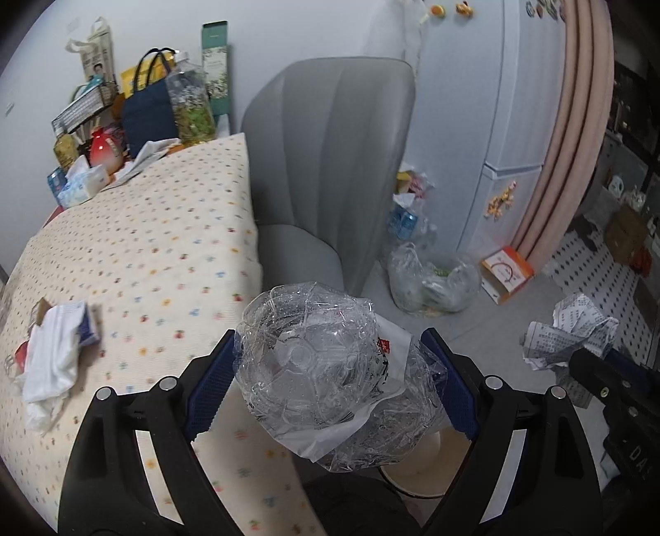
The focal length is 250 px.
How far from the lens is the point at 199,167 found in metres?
0.368

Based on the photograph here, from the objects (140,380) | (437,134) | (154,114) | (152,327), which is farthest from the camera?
(437,134)

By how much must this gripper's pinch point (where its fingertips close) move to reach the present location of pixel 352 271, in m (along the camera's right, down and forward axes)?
(0.046, -0.021, 0.391)

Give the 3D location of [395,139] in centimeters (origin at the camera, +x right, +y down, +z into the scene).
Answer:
(10.0, -19.1, 34.7)

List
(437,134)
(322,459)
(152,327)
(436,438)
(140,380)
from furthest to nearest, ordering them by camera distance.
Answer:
(437,134) > (436,438) > (152,327) > (140,380) > (322,459)

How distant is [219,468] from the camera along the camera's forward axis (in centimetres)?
9.9

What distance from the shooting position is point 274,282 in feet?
1.885

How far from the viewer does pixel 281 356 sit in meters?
0.092

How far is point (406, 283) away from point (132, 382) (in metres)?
0.901

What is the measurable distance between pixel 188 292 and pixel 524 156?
1045mm

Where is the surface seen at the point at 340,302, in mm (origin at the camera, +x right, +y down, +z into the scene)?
(4, 15, 99)

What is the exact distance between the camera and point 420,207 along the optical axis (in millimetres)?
969

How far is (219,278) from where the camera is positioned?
19.8cm

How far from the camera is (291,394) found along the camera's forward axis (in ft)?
0.286

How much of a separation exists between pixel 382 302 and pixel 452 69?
96.4 cm

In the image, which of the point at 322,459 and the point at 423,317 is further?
the point at 423,317

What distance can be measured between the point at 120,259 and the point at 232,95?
80.1 centimetres

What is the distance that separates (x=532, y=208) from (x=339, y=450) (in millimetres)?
1315

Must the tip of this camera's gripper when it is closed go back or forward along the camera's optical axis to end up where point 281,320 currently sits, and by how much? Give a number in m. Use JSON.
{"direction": "back", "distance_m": 0.032}

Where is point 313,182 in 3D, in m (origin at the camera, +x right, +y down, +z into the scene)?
(-0.040, -0.202, 0.606)

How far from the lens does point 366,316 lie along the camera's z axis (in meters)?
0.096

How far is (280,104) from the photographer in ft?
1.783

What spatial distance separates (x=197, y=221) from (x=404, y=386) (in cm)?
26.4

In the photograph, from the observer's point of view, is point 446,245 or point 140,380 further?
point 446,245

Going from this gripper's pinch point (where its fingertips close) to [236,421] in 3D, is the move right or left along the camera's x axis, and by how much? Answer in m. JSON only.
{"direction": "left", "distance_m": 0.055}

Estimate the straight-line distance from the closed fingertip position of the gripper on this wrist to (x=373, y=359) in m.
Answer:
0.045

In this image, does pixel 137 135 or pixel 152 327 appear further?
pixel 137 135
